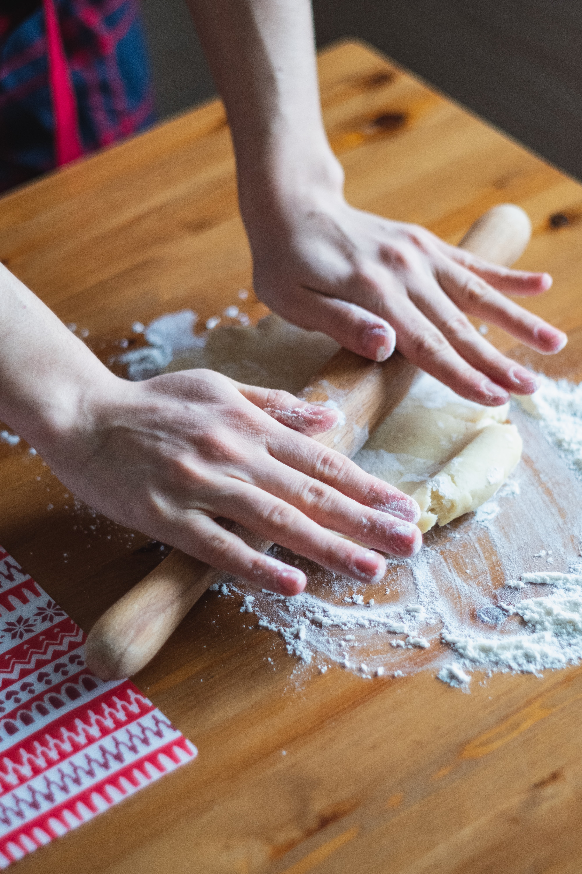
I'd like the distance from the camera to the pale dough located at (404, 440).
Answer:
25.6 inches
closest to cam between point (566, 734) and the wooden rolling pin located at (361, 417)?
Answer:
Point (566, 734)
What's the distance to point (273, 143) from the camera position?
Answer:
28.1 inches
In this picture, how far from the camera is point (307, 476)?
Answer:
22.5 inches
